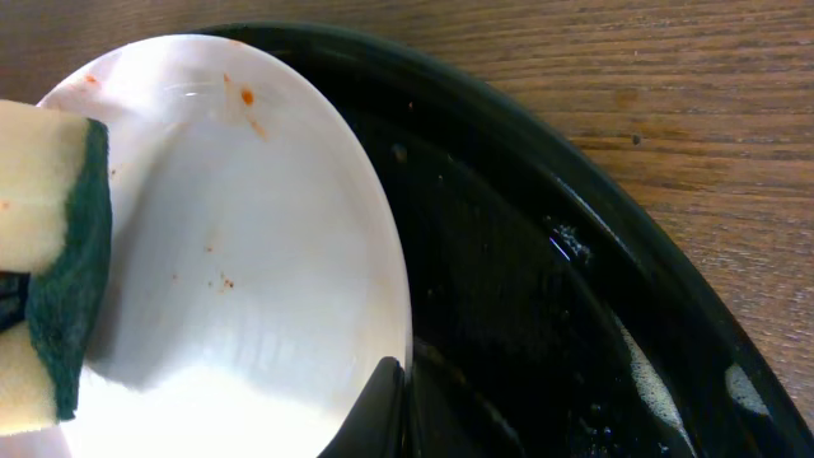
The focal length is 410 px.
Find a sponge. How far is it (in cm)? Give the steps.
Pixel: (55, 190)
Endpoints: (55, 111), (55, 423)
Size in pixels = 423 − 111 = 312 px
Physical size ≈ 10.8 cm
Depth = focal length × physical size / size in pixels = 410 × 10.8 / 312 = 14.2 cm
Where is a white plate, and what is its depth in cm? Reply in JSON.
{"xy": [256, 316], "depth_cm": 13.6}
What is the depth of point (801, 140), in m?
0.093
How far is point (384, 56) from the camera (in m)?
0.113
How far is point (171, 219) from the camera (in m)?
0.158
